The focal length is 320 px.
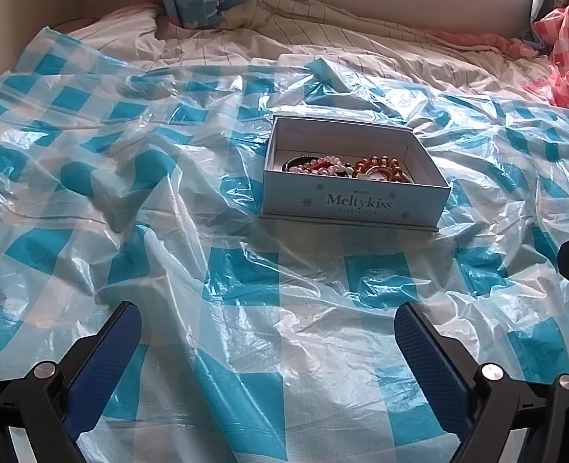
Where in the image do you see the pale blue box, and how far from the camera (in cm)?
(349, 202), 28.2 cm

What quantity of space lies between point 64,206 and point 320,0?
42.11 inches

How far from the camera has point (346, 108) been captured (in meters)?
0.526

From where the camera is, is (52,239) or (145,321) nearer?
(145,321)

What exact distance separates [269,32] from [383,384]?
1.016m

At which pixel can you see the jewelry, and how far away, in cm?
[349,166], 33.7 cm

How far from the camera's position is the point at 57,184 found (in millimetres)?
294

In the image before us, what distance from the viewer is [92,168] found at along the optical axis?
12.25 inches

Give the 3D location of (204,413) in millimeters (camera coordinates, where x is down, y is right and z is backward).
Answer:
(101, -42, -149)

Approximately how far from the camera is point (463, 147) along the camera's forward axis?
0.394 metres

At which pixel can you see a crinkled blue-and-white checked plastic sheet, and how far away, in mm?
(278, 292), 232 mm

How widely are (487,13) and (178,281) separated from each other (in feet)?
4.888

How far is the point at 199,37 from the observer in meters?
0.757

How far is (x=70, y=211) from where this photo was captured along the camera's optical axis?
27.0 centimetres

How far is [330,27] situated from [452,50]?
0.468m

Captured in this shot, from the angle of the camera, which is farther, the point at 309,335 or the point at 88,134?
the point at 88,134

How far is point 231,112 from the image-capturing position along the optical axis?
473 millimetres

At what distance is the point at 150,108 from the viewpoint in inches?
18.25

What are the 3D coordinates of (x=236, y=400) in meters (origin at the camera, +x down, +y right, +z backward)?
(0.091, -0.024, -0.152)
